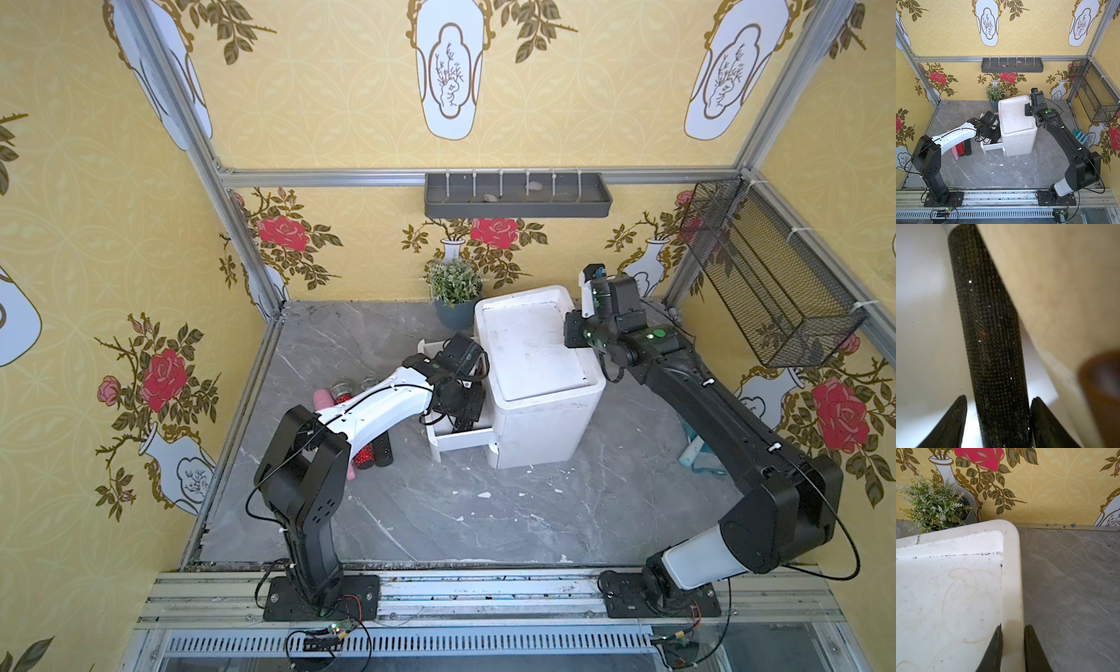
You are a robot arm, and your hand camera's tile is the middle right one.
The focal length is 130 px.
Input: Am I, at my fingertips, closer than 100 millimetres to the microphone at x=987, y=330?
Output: yes
